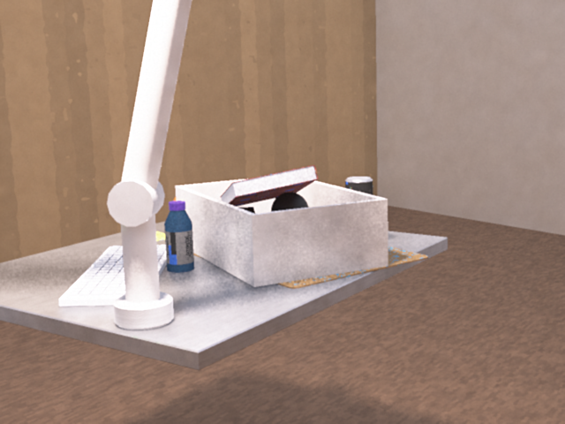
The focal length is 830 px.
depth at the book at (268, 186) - 4.8 ft.
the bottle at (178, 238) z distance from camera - 4.8 ft.
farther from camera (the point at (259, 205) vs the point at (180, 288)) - The point at (259, 205).
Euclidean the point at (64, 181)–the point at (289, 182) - 10.9 ft.
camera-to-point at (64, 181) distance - 15.0 ft.
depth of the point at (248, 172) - 17.5 ft.
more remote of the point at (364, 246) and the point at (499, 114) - The point at (499, 114).
